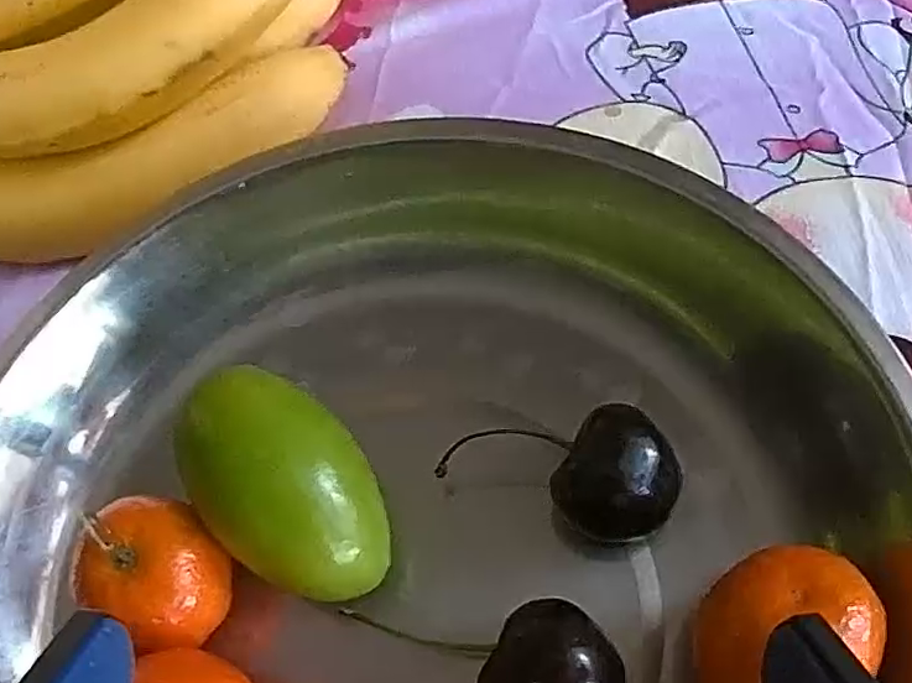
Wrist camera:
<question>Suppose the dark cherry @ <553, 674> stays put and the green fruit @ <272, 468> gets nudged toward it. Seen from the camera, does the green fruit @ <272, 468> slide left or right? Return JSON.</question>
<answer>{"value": "right"}</answer>
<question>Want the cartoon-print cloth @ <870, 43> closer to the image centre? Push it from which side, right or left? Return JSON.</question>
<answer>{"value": "right"}</answer>
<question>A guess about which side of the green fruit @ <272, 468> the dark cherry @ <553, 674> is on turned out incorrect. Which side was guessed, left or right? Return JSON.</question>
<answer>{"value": "left"}</answer>
